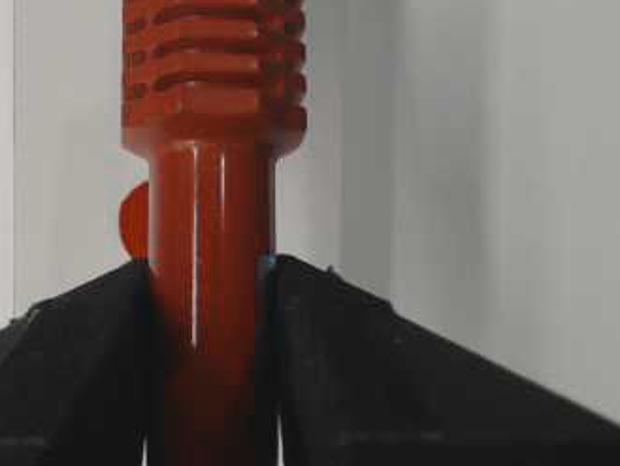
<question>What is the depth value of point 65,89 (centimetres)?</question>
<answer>19.9 cm</answer>
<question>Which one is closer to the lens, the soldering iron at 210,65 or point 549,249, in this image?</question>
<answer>the soldering iron at 210,65</answer>
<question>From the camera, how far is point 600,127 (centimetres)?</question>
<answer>23.0 cm</answer>
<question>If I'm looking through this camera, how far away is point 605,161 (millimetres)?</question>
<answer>230 mm</answer>
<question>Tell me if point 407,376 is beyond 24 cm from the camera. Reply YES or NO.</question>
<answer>NO</answer>
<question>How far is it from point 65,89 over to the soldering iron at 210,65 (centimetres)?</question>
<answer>5.7 cm</answer>
